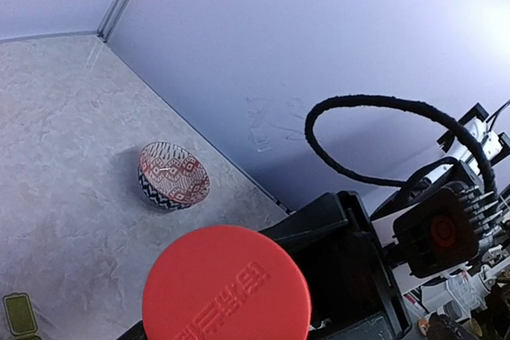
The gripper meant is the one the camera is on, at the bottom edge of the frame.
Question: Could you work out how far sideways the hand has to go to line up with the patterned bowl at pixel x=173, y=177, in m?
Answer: left by 0.185

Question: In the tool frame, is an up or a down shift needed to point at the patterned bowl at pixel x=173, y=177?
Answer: down

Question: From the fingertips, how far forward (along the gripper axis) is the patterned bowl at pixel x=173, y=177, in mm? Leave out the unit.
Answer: 380

